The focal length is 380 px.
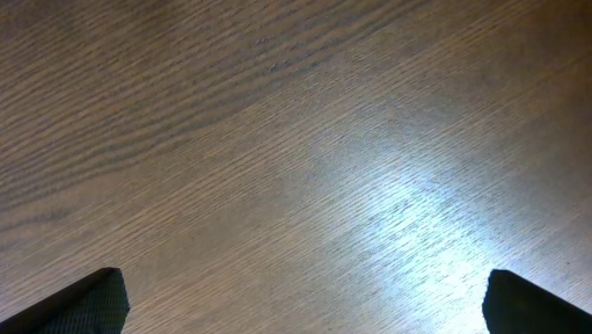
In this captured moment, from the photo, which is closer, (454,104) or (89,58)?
(89,58)

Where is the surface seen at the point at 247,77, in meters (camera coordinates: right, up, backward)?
(-0.026, 0.049, -0.202)

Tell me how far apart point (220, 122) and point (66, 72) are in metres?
0.08

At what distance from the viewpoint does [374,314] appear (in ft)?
0.88

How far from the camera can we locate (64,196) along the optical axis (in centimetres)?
20.5

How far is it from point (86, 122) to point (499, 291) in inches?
7.72

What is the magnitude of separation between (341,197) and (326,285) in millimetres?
63

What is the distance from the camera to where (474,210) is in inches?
10.07

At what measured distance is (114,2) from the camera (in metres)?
0.18

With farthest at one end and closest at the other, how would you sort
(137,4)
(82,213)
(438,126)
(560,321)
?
(438,126), (82,213), (137,4), (560,321)

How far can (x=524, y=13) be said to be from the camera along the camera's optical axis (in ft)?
0.72

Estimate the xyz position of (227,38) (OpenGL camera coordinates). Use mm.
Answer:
(-36, 67, -194)

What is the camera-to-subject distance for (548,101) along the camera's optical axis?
24.0 centimetres

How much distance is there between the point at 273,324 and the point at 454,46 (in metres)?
0.21

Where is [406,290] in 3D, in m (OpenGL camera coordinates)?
(0.078, -0.087, -0.267)

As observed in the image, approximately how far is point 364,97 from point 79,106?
15.3 centimetres

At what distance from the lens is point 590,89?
0.24m

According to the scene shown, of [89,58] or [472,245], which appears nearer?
[89,58]

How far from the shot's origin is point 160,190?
0.21 meters

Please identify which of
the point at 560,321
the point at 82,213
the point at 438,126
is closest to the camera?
the point at 560,321

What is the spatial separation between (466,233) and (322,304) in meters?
0.11

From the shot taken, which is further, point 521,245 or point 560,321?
point 521,245

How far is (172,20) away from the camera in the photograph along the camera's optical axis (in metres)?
0.19
